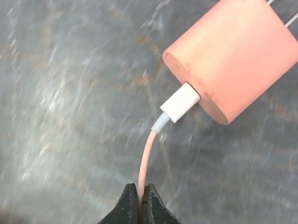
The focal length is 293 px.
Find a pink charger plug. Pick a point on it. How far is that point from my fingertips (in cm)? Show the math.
Where the fingertips would meet: at (141, 189), depth: about 15.0 cm
Pink charger plug: at (232, 55), depth: about 11.6 cm
Forward = object depth - fingertip depth = 11.6 - 15.0 = -3.4 cm
Right of the fingertips: about 3.7 cm
Down from the fingertips: about -5.7 cm
Distance = sqrt(forward^2 + right^2 + down^2) = sqrt((-3.4)^2 + 3.7^2 + (-5.7)^2) = 7.6 cm
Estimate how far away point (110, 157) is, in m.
0.17
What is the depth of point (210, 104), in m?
0.13
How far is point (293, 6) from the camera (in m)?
0.14
